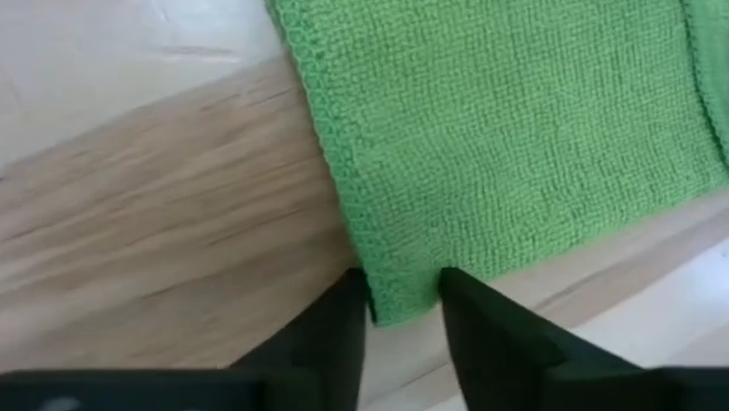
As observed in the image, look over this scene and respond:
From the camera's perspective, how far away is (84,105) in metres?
0.078

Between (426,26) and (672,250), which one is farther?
(672,250)

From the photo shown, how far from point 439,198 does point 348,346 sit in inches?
1.71

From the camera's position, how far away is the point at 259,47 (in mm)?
84

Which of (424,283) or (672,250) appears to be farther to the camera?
(672,250)

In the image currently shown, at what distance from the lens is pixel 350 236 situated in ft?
0.310

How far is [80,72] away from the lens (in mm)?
78

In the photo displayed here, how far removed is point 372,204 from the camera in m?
0.095

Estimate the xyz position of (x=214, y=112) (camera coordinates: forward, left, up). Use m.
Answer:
(0.085, 0.031, 0.019)

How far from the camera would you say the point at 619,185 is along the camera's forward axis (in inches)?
4.40

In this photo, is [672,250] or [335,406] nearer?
[335,406]

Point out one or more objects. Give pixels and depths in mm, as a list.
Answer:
- green towel (511, 123): 102 mm

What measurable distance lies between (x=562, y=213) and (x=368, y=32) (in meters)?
0.068

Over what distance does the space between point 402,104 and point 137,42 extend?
2.18 inches

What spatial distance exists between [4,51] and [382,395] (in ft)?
0.353

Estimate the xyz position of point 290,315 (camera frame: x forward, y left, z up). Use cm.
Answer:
(9.4, 1.7, -2.5)

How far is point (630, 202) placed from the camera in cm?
11.3

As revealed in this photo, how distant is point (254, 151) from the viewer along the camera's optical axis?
0.287 ft
